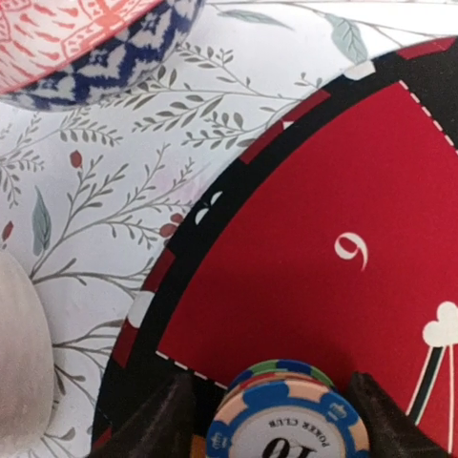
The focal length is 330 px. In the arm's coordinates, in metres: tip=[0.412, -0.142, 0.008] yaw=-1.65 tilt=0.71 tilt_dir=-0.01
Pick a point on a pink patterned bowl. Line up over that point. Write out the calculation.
Pink patterned bowl: pixel (22, 40)
Going straight down, the gripper lands at: (270, 389)
Gap right in the picture ~ -0.121 m
Gap up in the picture ~ 0.143 m
Picture right, in the arm's axes = (cos(yaw), sin(yaw)) = (cos(-1.65), sin(-1.65)) = (-0.079, -0.997)
Picture up, in the arm's axes = (-sin(yaw), cos(yaw)) = (0.997, -0.079)
Move = gap right * picture right + gap up * picture up = -0.121 * (-0.079, -0.997) + 0.143 * (0.997, -0.079) = (0.152, 0.109) m
Target = tip + move = (0.412, -0.142) + (0.152, 0.109) = (0.564, -0.033) m
Distance to move = sqrt(0.152**2 + 0.109**2) = 0.187 m
Lined up before the move (within 0.02 m)? 0.187 >= 0.02, so no
